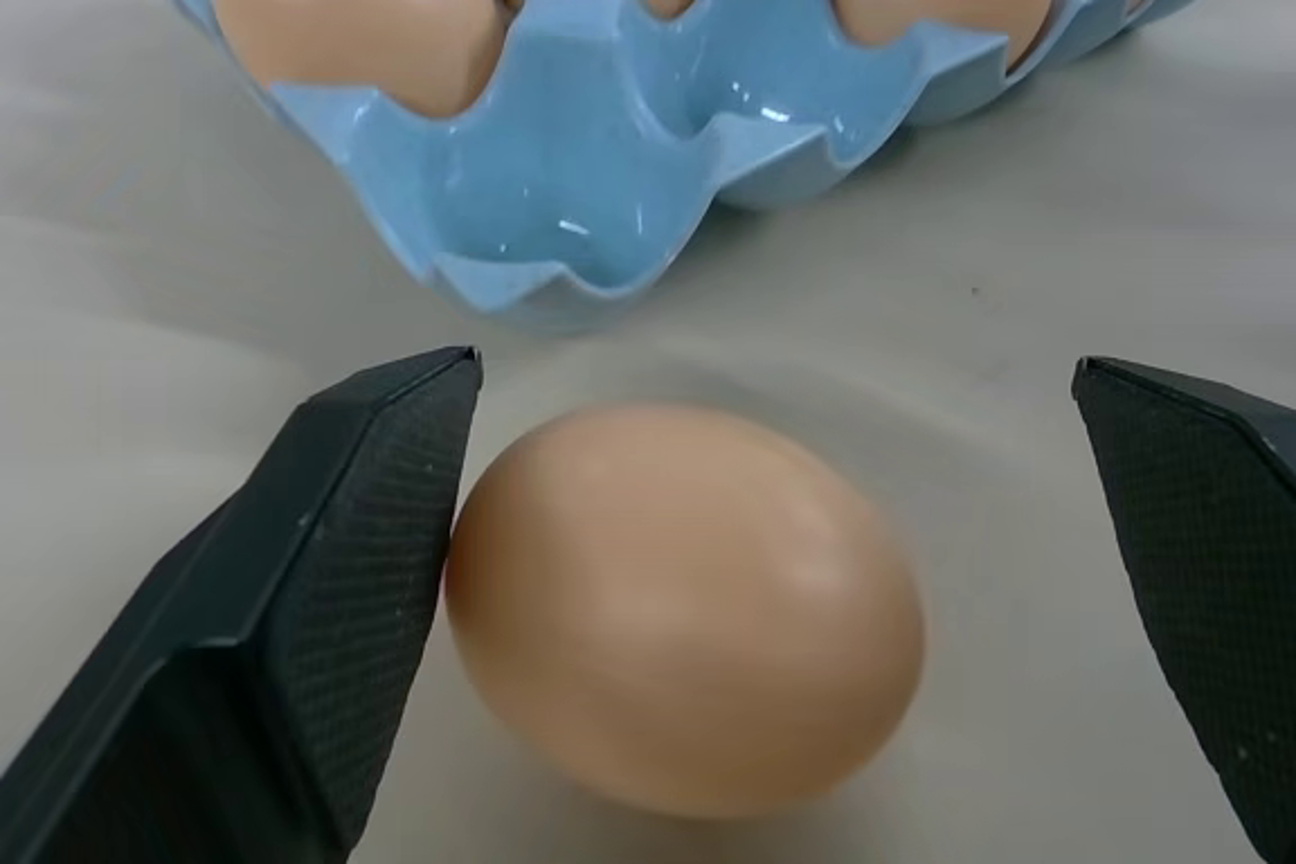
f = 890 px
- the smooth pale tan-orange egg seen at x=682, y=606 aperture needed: 4.6 cm
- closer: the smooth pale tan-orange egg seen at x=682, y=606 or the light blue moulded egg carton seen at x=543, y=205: the smooth pale tan-orange egg
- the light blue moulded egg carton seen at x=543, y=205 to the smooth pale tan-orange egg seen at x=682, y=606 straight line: 8.6 cm
